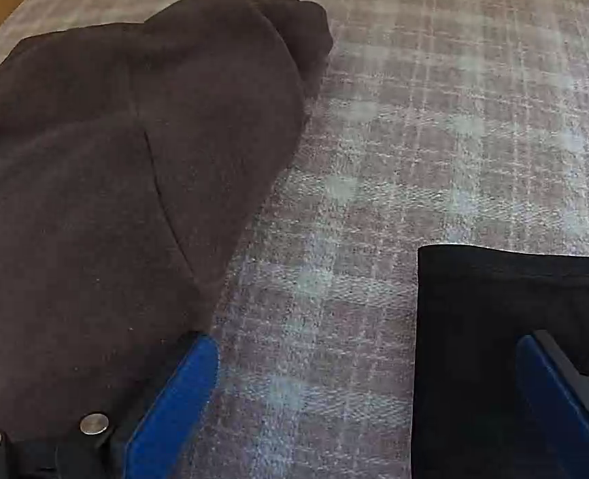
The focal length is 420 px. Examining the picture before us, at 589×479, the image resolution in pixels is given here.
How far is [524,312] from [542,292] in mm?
11

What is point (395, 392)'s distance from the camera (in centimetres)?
12.8

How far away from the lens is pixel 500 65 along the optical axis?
0.597 feet

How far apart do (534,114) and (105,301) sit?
0.622 feet

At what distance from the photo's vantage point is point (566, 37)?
0.187 meters

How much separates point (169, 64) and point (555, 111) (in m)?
0.177

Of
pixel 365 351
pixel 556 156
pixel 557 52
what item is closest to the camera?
pixel 365 351

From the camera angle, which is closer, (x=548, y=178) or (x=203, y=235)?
(x=203, y=235)

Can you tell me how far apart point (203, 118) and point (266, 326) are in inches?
2.93

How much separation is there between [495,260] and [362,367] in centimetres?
6.1

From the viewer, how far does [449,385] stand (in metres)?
0.123

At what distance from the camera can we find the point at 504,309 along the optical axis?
12.9cm

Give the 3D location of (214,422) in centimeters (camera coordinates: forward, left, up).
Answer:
(13.2, 2.9, -6.2)

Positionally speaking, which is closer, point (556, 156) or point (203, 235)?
point (203, 235)

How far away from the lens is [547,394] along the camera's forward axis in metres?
0.086

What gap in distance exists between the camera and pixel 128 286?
0.114 meters

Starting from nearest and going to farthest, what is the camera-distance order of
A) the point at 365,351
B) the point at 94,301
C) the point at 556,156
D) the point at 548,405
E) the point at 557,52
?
the point at 548,405, the point at 94,301, the point at 365,351, the point at 556,156, the point at 557,52

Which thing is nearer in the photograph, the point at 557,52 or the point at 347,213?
the point at 347,213

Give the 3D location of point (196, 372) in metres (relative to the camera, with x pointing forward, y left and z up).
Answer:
(0.111, 0.028, -0.037)

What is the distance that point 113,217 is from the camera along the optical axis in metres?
0.119

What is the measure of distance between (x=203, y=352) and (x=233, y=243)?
0.037 meters

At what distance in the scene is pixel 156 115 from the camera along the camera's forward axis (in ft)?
0.455

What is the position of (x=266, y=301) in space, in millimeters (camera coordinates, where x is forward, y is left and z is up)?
(148, 10, -22)
